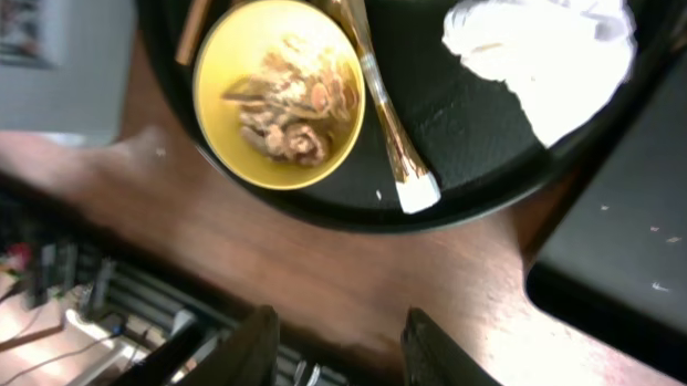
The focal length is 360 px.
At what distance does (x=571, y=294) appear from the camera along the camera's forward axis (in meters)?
0.26

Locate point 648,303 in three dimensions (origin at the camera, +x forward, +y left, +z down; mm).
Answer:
(251, -213, 77)

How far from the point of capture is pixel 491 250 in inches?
10.78

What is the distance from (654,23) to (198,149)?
0.33m

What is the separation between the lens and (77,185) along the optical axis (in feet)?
1.20

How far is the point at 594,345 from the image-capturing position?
0.891 feet

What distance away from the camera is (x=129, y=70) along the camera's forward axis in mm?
315

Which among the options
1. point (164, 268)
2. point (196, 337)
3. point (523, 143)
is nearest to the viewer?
point (523, 143)

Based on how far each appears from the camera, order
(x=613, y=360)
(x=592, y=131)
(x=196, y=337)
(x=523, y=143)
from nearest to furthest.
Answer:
(x=592, y=131)
(x=523, y=143)
(x=613, y=360)
(x=196, y=337)

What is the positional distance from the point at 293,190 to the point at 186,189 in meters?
0.11

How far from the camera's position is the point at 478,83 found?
24.5cm

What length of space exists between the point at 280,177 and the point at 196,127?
0.319ft

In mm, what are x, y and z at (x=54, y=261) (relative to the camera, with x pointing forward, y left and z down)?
(355, 292, 69)

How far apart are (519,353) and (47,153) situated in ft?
1.60

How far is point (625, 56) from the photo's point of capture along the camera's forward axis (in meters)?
0.21

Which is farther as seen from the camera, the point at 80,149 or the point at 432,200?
the point at 80,149

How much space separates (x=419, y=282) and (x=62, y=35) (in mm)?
326

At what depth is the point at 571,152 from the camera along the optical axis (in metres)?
0.23

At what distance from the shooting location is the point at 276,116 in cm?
25.9

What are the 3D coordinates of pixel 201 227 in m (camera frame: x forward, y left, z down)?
(0.338, 0.134, 0.032)

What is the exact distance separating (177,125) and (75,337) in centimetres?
30.1

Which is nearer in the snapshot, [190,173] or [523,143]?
[523,143]
